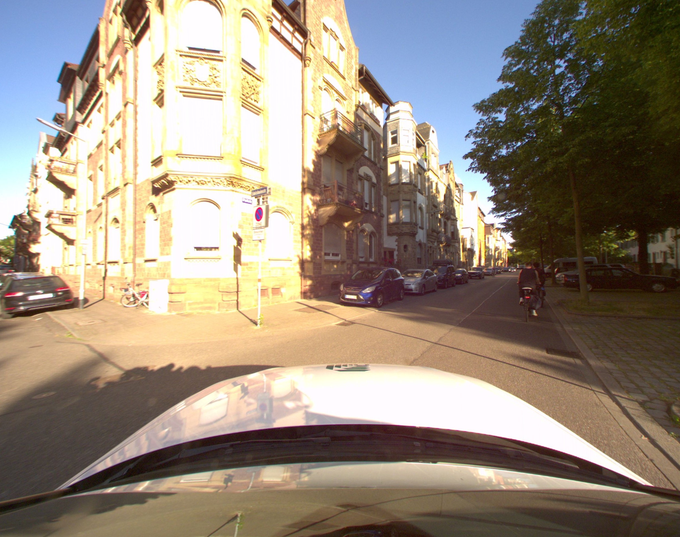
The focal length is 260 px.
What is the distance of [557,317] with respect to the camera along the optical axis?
335 inches

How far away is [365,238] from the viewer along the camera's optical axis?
57.8ft

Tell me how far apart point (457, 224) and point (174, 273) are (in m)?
40.8

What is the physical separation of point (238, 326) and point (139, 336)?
2180 mm

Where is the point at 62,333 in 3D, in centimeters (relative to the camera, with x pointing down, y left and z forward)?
(162, 705, 688)

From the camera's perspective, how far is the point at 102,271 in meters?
14.0

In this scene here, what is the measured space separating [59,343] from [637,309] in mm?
16775

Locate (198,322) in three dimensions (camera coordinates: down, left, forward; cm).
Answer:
(150, 397, 753)

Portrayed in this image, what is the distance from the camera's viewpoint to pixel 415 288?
14663mm

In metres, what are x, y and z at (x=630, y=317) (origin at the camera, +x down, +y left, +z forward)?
(1.43, -8.61, 7.72)

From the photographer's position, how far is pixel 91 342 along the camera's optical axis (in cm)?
621

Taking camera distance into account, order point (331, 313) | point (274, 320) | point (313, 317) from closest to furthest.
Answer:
point (274, 320), point (313, 317), point (331, 313)

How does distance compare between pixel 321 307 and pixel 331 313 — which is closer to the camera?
pixel 331 313

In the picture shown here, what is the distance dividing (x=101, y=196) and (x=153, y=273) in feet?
33.2

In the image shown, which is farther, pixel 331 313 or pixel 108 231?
pixel 108 231

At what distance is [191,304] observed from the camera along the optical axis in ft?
29.3

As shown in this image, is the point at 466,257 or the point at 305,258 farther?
the point at 466,257

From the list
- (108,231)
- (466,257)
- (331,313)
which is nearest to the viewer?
(331,313)

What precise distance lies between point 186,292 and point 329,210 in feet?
22.8

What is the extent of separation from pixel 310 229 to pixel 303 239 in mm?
616

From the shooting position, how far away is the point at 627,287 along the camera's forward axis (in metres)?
14.5

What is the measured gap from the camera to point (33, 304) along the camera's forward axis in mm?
9384

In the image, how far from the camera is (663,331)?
20.5ft
